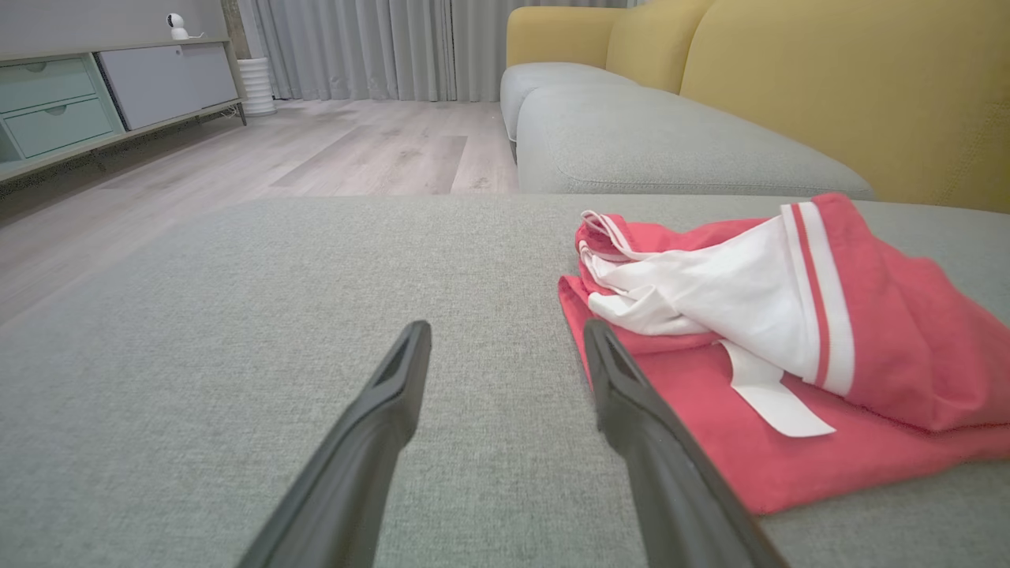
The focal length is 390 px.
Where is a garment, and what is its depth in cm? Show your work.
Position in the image: (839, 312)
Opposite edges: (777, 216), (798, 504)
Size in the image = √((798 - 777)² + (504 - 216)²) = 289 px
Actual size ≈ 12.8 cm
Depth = focal length × actual size / size in the image = 390 × 12.8 / 289 = 17.3 cm
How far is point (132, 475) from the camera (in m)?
0.150
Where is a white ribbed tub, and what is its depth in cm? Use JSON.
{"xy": [254, 69], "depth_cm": 253.6}
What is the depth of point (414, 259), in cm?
27.8
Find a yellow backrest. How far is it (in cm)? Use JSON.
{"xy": [871, 77], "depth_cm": 66.7}
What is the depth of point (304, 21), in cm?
298.0
